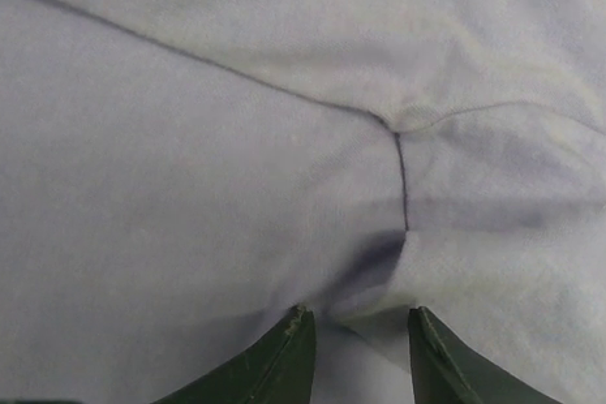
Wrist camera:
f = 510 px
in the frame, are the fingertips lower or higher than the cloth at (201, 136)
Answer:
The fingertips are lower in the frame.
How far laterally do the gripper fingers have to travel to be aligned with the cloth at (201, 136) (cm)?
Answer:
4.1 centimetres to the left, roughly.
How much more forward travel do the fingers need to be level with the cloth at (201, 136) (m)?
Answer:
0.028 metres more.
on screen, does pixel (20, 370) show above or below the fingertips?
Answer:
Pixel (20, 370) appears below the fingertips in the image.
